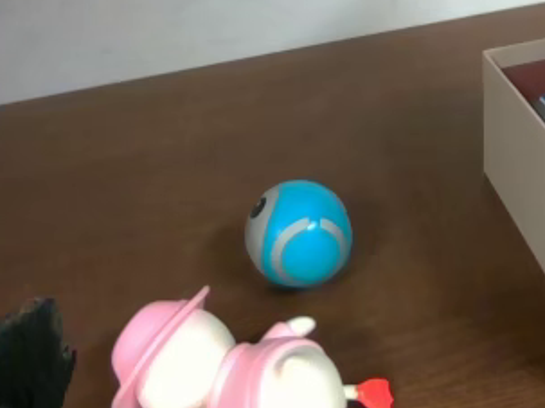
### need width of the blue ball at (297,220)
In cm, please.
5.6 cm

